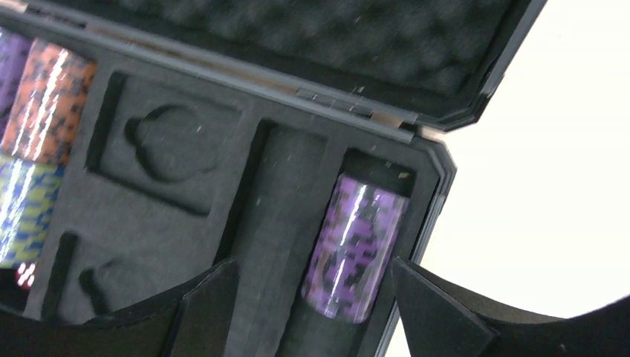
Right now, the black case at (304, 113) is 8.1 cm from the gripper tips.
